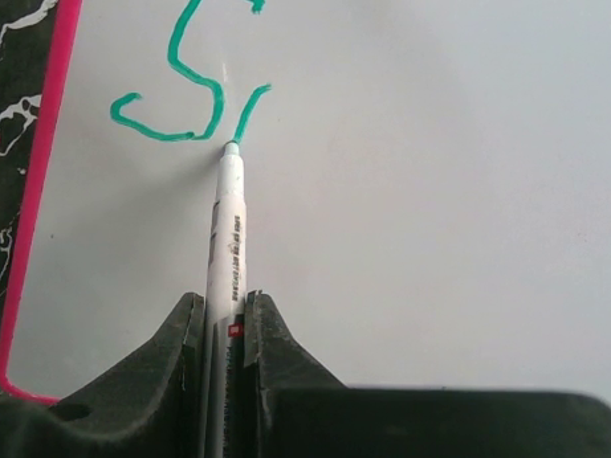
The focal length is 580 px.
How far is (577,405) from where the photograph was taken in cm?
3.4

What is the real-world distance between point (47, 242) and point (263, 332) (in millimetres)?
137

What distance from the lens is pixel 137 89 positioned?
0.173 m

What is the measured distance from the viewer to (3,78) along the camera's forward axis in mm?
317

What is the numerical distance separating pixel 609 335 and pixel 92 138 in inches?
10.99

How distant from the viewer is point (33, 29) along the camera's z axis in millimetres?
328

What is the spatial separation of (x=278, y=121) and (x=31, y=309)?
138 mm

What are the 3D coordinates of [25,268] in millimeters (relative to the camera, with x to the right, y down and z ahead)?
(-112, 16, 220)

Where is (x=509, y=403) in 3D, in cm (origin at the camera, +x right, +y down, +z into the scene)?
(1.2, 1.0, 3.4)

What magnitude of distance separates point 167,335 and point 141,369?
0.019 meters

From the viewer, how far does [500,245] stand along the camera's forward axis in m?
0.251

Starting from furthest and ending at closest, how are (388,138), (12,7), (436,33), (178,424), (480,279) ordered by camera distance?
1. (12,7)
2. (480,279)
3. (388,138)
4. (436,33)
5. (178,424)

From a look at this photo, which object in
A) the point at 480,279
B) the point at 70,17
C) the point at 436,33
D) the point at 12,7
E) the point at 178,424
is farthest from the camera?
the point at 12,7

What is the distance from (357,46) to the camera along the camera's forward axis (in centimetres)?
17.3

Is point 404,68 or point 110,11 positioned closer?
point 110,11

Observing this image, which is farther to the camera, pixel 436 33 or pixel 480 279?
pixel 480 279

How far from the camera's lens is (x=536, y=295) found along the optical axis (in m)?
0.283

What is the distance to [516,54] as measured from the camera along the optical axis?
18.3cm

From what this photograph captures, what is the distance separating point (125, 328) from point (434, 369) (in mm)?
169

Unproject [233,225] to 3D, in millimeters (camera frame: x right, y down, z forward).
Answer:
(-20, -1, 157)

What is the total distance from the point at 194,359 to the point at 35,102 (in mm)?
277

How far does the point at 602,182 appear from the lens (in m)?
0.229

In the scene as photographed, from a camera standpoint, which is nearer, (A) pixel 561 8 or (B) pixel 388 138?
(A) pixel 561 8
